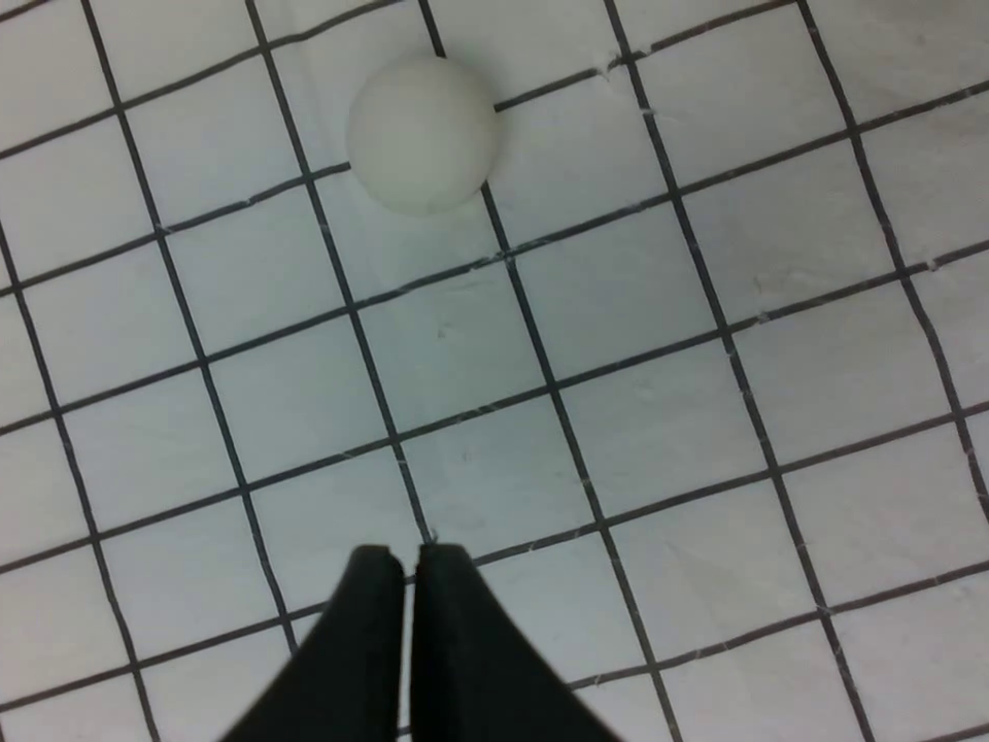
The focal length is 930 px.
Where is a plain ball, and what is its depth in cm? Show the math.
Position in the image: (425, 127)
Endpoints: (422, 57), (422, 213)
Apparent span = 213 − 57 = 156 px
Real span ≈ 4.1 cm
Distance = focal length × real span / apparent span = 930 × 4.1 / 156 = 24.4 cm
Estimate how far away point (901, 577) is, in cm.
24.6
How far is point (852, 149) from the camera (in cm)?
24.9
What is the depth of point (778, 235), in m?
0.251
